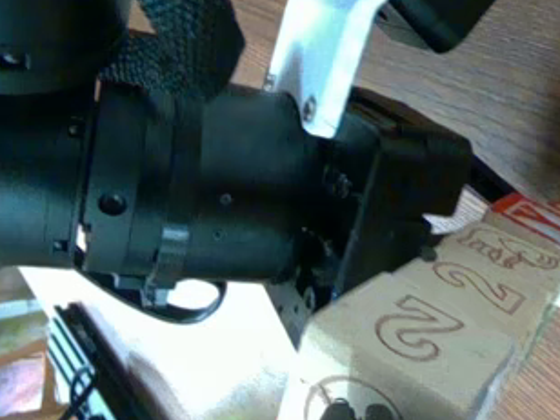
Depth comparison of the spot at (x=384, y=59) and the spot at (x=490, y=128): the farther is the spot at (x=384, y=59).
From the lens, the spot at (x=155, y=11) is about 11 cm away.
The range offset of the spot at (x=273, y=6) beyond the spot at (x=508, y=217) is 17 cm.
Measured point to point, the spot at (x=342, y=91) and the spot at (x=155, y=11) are 6 cm apart.
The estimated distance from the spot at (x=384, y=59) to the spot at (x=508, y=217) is 13 cm.
